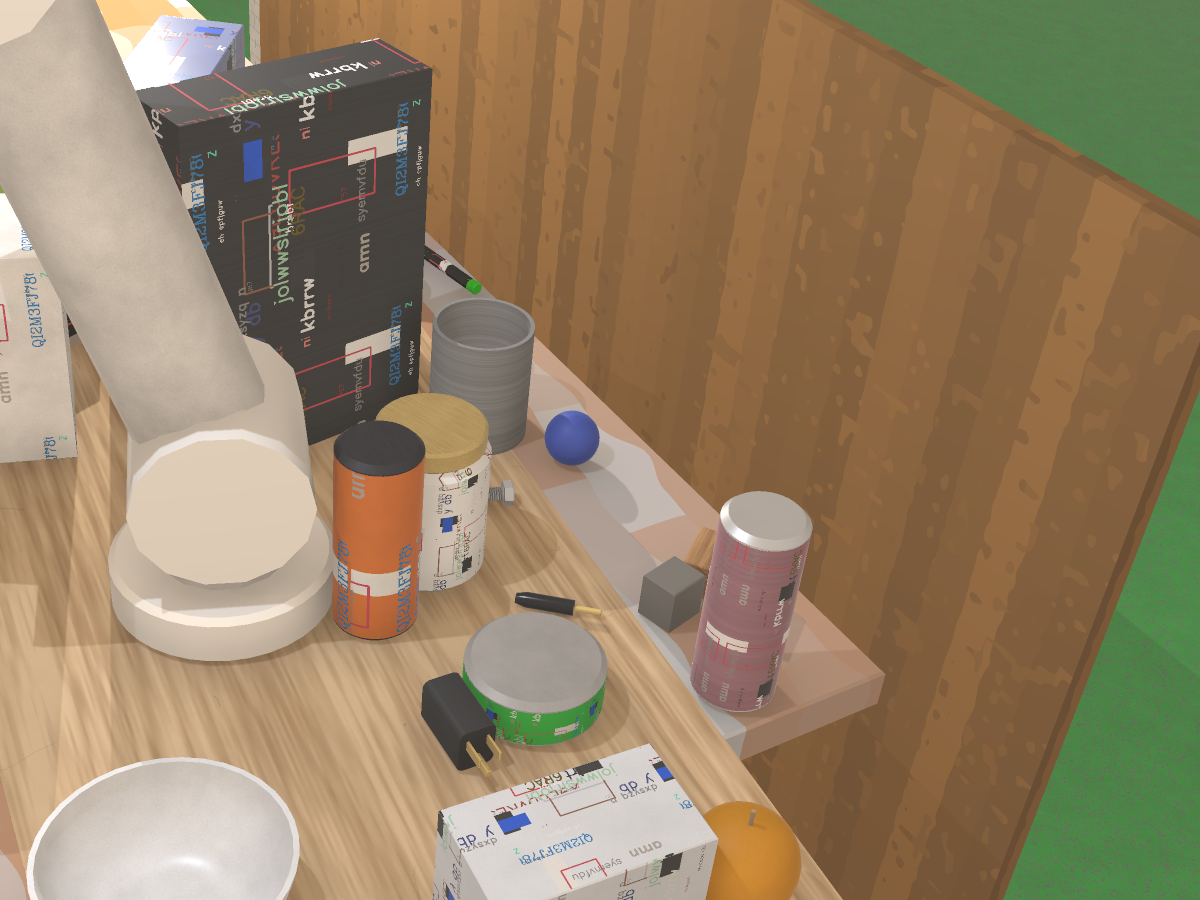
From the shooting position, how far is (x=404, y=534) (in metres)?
0.93

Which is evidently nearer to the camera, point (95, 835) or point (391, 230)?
point (95, 835)

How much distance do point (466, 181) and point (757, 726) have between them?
950mm

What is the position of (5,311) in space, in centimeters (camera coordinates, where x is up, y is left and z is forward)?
(8.9, 38.2, 101.3)

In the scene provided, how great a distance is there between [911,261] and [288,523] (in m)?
0.52

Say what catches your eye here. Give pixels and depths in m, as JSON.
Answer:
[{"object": "can", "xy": [377, 529], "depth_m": 0.918}]

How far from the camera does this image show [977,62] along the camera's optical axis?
15.005 feet

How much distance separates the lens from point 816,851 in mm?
1468

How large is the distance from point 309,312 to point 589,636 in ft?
1.00

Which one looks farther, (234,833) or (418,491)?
(418,491)

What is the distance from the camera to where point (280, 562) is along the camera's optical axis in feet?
3.02

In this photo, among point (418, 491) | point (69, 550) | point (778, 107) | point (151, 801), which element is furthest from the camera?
point (778, 107)

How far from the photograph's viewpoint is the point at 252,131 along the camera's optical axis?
0.96 m

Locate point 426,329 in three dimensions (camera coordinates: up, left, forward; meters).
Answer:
(0.098, 0.140, 1.278)

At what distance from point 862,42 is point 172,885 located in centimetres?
75.4

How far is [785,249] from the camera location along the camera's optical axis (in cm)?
129.1

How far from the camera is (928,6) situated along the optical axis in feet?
16.18

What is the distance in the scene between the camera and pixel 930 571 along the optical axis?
48.57 inches
